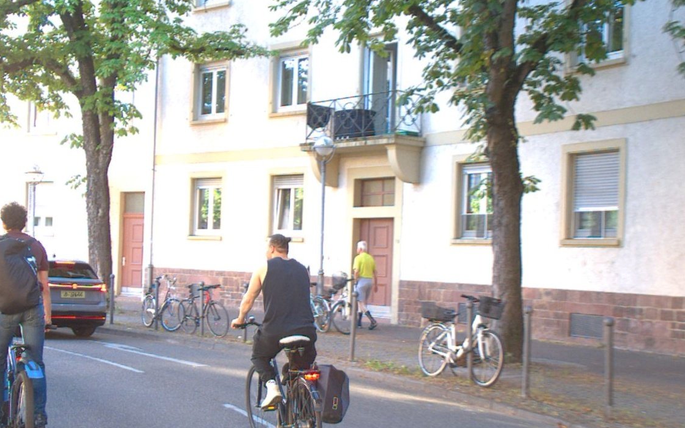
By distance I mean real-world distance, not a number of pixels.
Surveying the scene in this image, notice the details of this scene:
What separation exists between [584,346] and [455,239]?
14.0 feet

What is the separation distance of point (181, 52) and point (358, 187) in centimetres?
516

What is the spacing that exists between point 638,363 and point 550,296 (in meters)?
3.69

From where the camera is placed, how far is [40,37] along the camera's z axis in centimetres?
2329

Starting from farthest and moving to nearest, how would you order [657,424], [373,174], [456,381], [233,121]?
[233,121] → [373,174] → [456,381] → [657,424]

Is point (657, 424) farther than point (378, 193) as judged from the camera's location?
No

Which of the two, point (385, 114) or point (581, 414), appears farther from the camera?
point (385, 114)

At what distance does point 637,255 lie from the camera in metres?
17.2

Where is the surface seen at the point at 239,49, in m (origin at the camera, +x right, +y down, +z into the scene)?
(-2.39, -3.60, 22.91)

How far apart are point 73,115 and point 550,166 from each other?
12.8 m

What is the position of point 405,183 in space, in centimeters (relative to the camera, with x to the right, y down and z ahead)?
(141, -64, 2228)

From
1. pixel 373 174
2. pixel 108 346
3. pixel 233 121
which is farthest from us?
pixel 233 121

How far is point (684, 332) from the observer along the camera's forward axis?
1615cm

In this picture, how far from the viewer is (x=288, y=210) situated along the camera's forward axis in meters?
25.9

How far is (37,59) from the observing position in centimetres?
2410

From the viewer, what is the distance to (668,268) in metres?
16.6

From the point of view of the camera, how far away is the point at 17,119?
3115 cm

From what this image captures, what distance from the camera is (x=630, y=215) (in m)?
17.4

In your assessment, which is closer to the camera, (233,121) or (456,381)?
(456,381)

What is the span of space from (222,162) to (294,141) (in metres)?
2.63

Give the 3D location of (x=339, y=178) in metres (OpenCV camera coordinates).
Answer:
(-0.08, -0.81, 23.79)

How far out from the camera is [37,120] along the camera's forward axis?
1228 inches

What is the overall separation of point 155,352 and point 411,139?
26.2 feet
